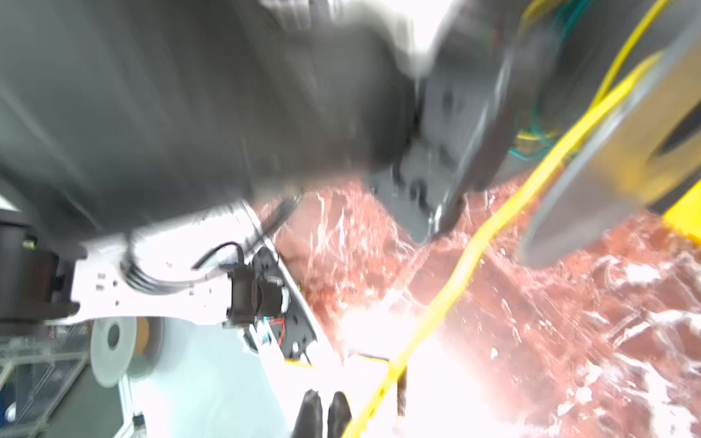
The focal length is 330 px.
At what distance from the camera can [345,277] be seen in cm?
52.0

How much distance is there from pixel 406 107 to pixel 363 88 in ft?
0.06

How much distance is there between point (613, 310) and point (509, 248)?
10.6 cm

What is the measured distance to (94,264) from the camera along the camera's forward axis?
0.949 feet

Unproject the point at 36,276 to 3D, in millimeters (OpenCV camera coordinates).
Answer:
(-257, 44, 245)

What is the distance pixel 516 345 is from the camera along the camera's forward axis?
39.0 centimetres

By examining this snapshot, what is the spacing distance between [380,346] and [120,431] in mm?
683

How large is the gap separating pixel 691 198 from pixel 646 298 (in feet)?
0.32

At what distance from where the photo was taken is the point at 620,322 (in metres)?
0.35

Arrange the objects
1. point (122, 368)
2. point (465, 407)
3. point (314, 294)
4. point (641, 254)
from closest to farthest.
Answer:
point (641, 254)
point (465, 407)
point (314, 294)
point (122, 368)

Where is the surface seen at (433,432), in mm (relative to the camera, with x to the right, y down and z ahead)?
(98, 242, 414)

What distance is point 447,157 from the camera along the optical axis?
0.10m

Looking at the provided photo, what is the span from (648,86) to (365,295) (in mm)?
425

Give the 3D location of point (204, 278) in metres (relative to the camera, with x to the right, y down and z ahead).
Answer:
(-0.189, 0.072, 0.407)

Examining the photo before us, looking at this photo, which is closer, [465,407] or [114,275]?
[114,275]

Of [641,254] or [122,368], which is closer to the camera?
[641,254]

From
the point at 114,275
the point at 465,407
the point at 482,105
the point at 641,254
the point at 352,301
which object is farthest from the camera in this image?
the point at 352,301

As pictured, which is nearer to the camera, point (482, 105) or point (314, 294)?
point (482, 105)

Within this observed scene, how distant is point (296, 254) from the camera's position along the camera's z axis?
0.58 meters

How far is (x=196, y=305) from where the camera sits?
1.273 feet

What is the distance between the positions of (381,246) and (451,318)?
0.13m

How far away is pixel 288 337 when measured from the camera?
0.55 meters

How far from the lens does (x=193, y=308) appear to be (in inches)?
15.12
